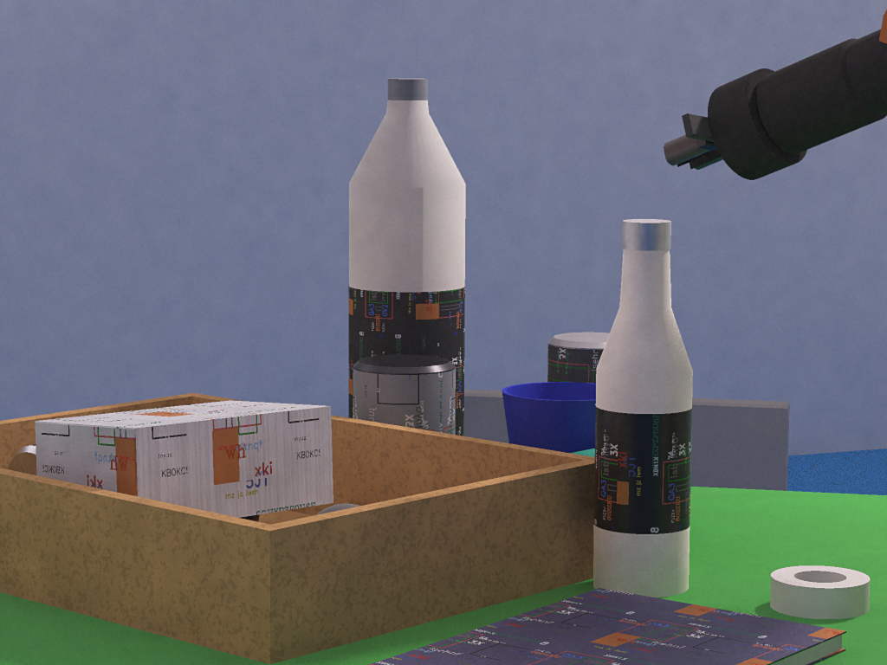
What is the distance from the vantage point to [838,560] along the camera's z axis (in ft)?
5.132

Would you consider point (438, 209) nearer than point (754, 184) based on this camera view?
Yes

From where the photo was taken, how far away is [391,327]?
5.736 feet

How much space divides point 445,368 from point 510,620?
0.362 metres

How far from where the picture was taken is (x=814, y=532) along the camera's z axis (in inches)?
64.98

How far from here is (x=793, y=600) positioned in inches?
55.66

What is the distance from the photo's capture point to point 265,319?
5124mm

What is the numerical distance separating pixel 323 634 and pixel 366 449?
1.068ft

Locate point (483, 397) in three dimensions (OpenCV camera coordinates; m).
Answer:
(0.061, 0.100, 3.600)

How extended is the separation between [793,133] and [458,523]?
391 millimetres

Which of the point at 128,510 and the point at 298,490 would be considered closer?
the point at 128,510

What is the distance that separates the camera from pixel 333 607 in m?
1.334

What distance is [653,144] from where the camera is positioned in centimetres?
544.0

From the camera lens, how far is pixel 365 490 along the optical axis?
5.405 ft

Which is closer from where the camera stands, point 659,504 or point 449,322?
point 659,504

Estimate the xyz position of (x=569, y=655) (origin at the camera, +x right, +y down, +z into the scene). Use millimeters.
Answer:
(68, 175, 1280)

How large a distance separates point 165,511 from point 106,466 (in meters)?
0.094

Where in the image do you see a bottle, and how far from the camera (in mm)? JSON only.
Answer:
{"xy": [407, 242], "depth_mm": 1739}
